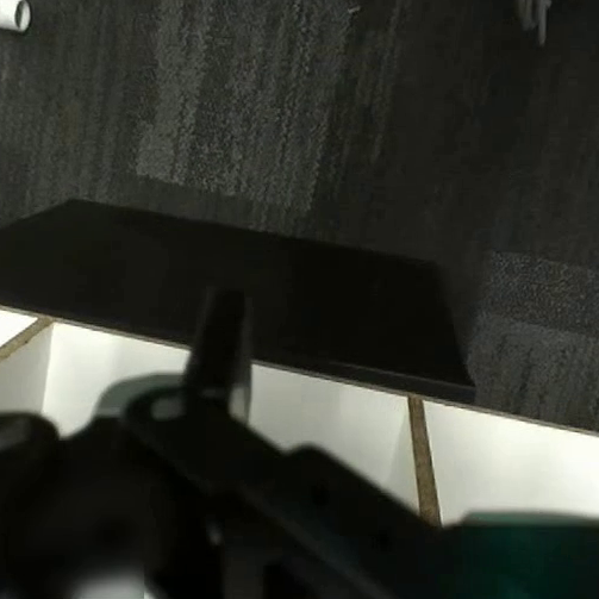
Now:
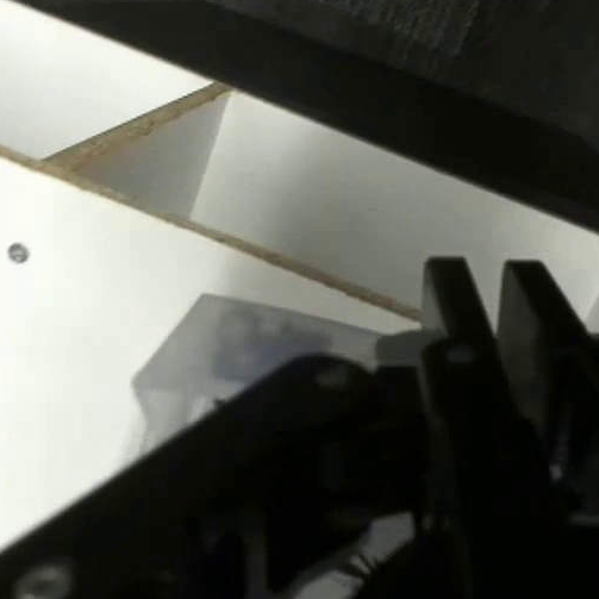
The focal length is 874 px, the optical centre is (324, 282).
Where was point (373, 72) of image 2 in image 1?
[231, 242]
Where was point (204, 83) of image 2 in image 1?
[28, 322]
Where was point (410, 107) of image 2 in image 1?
[250, 281]
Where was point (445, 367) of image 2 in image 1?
on the gripper
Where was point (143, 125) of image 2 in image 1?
out of view
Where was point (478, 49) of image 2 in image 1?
[326, 202]
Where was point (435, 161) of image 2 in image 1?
hidden
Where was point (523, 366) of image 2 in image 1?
on the gripper
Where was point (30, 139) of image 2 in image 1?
out of view
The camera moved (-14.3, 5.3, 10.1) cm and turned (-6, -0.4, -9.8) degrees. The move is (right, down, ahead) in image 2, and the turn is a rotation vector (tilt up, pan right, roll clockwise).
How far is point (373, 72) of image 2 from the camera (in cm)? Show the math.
In image 1: (231, 242)
Lens distortion: small
Without the rotation = (231, 242) rotated by (6, 0.4, 9.8) degrees = (252, 135)
Disparity in x = 252 - 373 = -121 px
Pixels from centre = 252 - 324 = -72 px
Depth = (focal length * move right - pixels from centre * move ahead) / disparity = (874 * (-14.3) - (-72) * 10.1) / (-121) = (-12498.2 - (-727.2)) / (-121) = -11771 / (-121) = 97.3 cm
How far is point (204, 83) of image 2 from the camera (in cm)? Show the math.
In image 1: (28, 322)
Lens distortion: small
Without the rotation = (28, 322) rotated by (6, 0.4, 9.8) degrees = (39, 180)
Disparity in x = 39 - 204 = -165 px
Pixels from centre = 39 - 324 = -285 px
Depth = (focal length * move right - pixels from centre * move ahead) / disparity = (874 * (-14.3) - (-285) * 10.1) / (-165) = (-12498.2 - (-2878.5)) / (-165) = -9619.7 / (-165) = 58.3 cm
